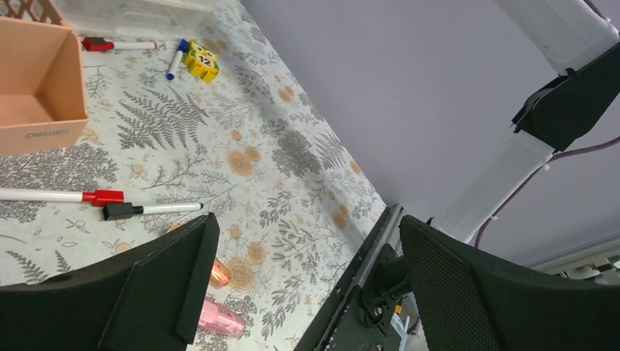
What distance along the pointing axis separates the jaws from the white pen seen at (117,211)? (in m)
0.082 m
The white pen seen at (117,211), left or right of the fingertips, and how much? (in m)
left: 0.179 m
